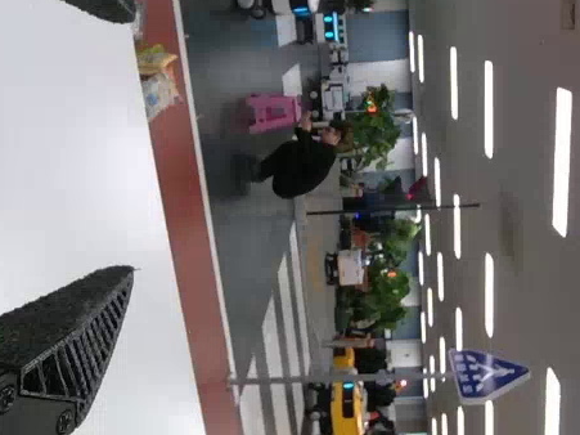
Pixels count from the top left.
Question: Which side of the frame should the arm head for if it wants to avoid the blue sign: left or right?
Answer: left

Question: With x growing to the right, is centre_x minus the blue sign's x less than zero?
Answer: yes

